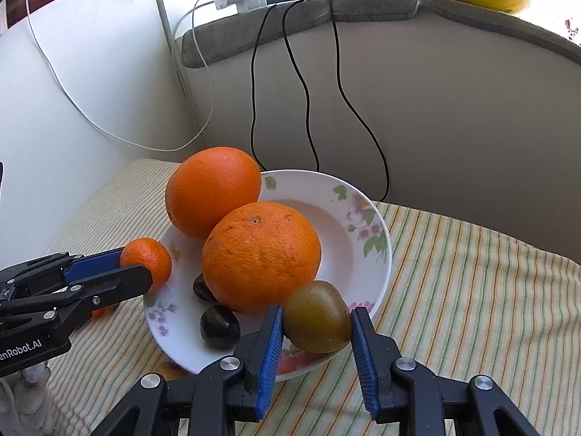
The greenish-brown fruit @ (x=316, y=321) measures 2.9 centimeters across.
When the greenish-brown fruit @ (x=316, y=321) and the flowered plate @ (x=349, y=226) are compared by distance to the camera, the closer is the greenish-brown fruit.
Going straight from the flowered plate @ (x=349, y=226) to the greenish-brown fruit @ (x=316, y=321) covers 9.8 centimeters.
